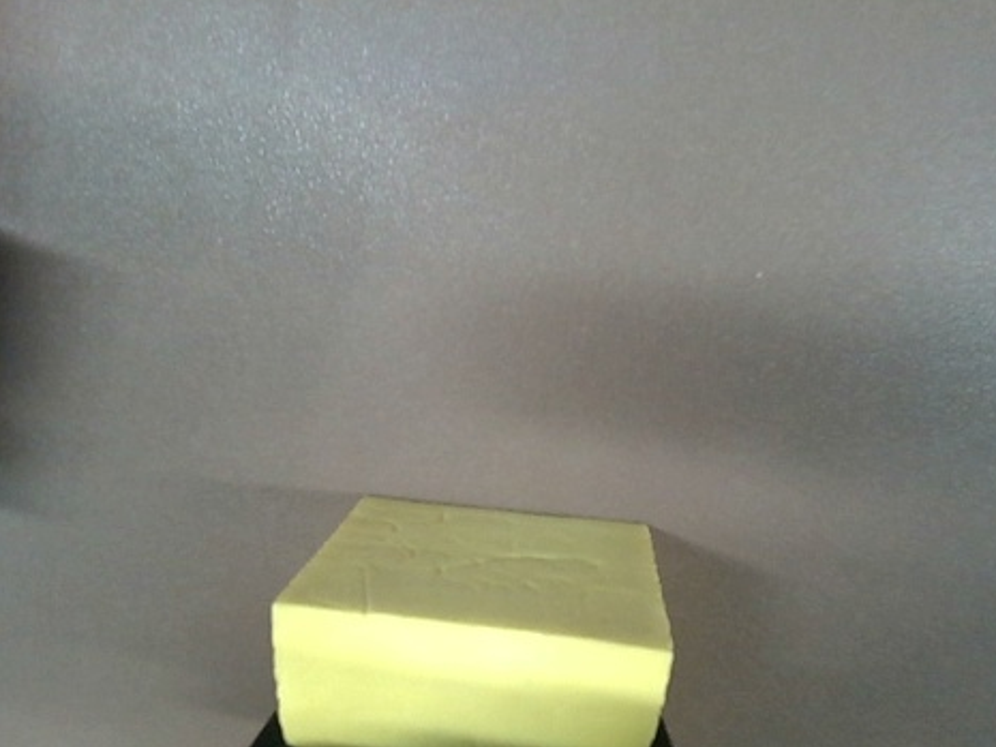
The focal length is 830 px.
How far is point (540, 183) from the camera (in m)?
0.168
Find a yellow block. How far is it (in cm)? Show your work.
Pixel: (472, 658)
Opposite edges: (280, 703), (649, 740)
Apparent span = sqrt((649 - 280)^2 + (740 - 703)^2) = 371 px
Actual span: about 6.0 cm
Distance = focal length * actual span / apparent span = 830 * 6.0 / 371 = 13.4 cm
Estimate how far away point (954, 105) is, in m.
0.158
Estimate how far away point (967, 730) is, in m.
0.191
